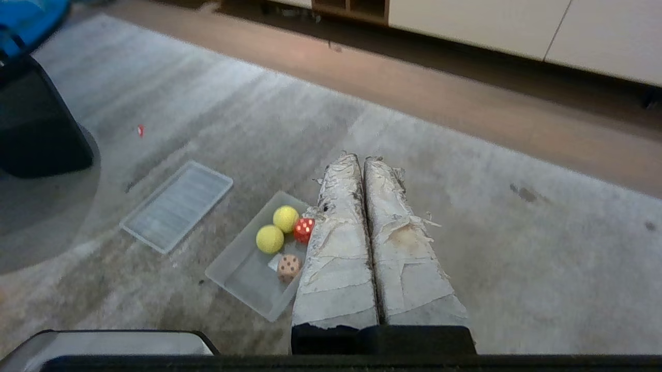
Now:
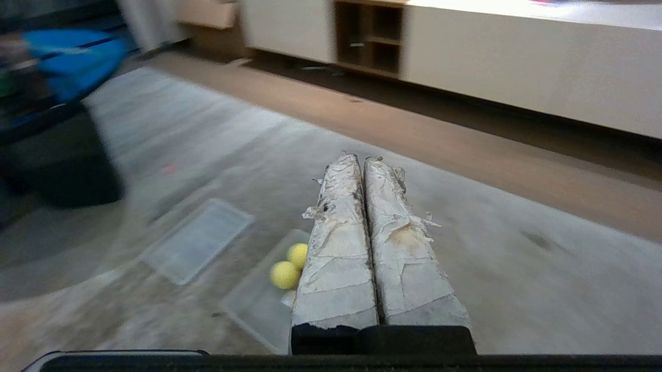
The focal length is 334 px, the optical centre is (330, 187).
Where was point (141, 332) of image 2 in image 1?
[127, 303]
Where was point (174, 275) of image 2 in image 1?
[156, 243]
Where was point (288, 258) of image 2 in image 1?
[274, 222]
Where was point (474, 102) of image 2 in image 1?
[464, 48]
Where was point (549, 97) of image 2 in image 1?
[543, 41]
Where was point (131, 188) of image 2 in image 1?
[102, 153]
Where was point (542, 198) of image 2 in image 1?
[531, 150]
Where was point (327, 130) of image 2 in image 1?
[309, 83]
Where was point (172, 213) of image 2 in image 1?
[149, 178]
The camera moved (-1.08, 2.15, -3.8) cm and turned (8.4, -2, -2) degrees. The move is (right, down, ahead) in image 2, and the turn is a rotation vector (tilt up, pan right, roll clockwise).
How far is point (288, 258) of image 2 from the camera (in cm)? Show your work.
Match in image 1: (274, 222)
Lens distortion: small
Corrected for the turn = (274, 222) rotated by (-8.4, 2, 2) degrees = (283, 270)
Shift in y = 270 − 258 = 12 px
Pixels from centre = 270 − 187 = 83 px
Depth = (focal length × move down − pixels from centre × move ahead) ÷ shift = (334 × 2.15 − 83 × (-3.8)) ÷ 12 = (718.1 − (-315.4)) ÷ 12 = 1033.5 ÷ 12 = 86.1 cm
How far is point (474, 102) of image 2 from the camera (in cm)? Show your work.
Match in image 1: (464, 48)
Lens distortion: small
Corrected for the turn = (464, 48) rotated by (-8.4, 2, 2) degrees = (475, 106)
Shift in y = 106 − 102 = 4 px, too small to triangulate
Estimated depth ≈ 147.5 cm
